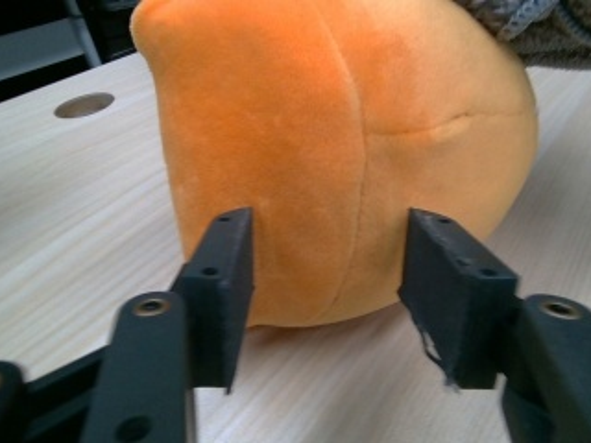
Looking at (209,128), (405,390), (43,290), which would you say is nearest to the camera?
(209,128)

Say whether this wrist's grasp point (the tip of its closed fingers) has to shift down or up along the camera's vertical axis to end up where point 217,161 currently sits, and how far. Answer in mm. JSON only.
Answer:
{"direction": "up", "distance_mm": 23}

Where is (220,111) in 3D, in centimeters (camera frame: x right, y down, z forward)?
(-2.0, -2.9, 10.6)

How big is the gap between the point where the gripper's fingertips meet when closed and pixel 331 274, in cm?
1.4

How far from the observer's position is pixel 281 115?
4.52 inches

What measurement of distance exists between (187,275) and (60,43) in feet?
6.568

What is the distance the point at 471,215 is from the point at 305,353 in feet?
0.245

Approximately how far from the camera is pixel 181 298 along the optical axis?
0.235 ft

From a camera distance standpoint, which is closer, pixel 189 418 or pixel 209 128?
pixel 189 418

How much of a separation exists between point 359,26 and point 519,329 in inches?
3.43

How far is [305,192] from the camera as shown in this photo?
11.9cm

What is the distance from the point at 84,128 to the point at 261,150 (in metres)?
0.245

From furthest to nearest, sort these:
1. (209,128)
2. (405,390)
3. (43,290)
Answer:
(43,290)
(405,390)
(209,128)

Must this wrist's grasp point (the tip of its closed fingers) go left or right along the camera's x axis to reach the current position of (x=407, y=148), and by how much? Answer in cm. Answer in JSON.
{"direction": "right", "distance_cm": 2.3}

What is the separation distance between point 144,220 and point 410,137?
0.149 meters

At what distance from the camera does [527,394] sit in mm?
66

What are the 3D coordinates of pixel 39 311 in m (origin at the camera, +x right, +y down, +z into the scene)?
(-0.109, 0.038, 0.170)

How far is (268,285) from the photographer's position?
4.62 inches

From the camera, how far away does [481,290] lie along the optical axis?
0.232ft

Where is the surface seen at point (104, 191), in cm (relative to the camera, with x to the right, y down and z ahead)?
(-11.3, -1.8, 23.6)

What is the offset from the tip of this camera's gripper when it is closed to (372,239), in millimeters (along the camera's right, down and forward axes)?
(11, -3, -7)

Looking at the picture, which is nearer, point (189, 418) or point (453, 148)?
point (189, 418)

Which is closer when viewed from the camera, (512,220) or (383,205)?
(383,205)

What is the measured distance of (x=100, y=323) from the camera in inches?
6.38

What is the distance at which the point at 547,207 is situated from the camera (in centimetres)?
19.4

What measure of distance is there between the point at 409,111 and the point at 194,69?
6.0cm

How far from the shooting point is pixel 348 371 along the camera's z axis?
13.8 cm
